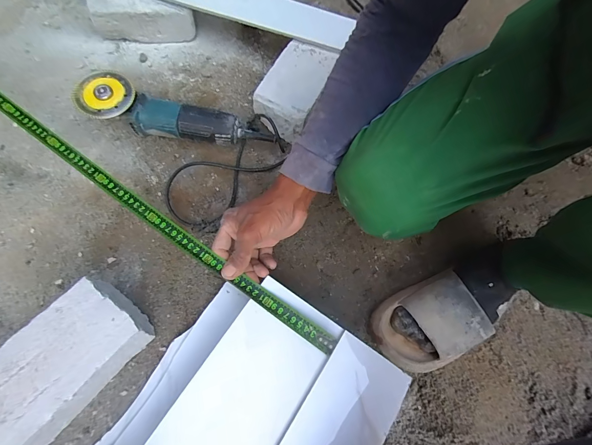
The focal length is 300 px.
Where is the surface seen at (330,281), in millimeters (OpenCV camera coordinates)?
(57, 99, 504)

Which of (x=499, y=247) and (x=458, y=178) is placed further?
(x=499, y=247)

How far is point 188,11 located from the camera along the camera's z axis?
63.7 centimetres

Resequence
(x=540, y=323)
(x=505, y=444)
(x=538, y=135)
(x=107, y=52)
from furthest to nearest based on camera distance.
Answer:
(x=107, y=52), (x=540, y=323), (x=505, y=444), (x=538, y=135)

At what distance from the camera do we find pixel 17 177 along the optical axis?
0.54 metres

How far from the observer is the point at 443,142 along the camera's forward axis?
12.63 inches

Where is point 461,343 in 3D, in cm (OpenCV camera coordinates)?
(23.6, 17.2, 43.1)

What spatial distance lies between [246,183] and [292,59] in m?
0.27

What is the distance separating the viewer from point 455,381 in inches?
18.07

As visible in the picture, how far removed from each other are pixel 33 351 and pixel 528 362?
2.276 ft

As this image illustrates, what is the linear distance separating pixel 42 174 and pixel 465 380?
78.9 centimetres

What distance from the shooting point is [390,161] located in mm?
333

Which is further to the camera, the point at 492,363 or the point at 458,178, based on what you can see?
the point at 492,363

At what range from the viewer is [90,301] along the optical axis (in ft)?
1.27

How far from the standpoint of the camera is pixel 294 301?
398mm

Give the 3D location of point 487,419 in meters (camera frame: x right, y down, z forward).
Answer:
(0.278, 0.285, 0.439)

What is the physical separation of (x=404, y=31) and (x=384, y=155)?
129 mm

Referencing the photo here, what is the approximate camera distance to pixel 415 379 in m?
0.46

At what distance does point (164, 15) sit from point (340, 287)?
0.66m

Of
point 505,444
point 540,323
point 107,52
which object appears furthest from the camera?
point 107,52

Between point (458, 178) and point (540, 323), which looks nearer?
point (458, 178)

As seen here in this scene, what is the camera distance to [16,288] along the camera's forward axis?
0.47 metres
